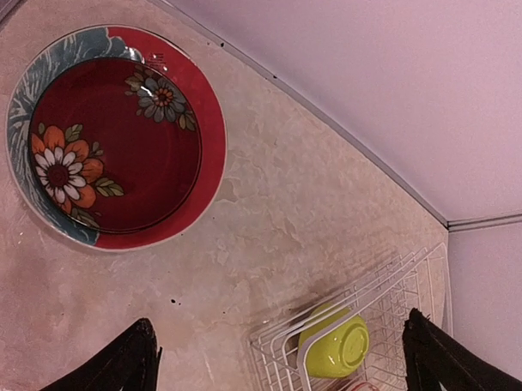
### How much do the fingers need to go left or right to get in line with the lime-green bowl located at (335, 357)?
right: 7.3 cm

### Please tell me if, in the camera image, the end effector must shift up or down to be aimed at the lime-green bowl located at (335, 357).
down

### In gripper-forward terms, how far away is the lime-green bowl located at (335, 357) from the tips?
roughly 13.9 cm

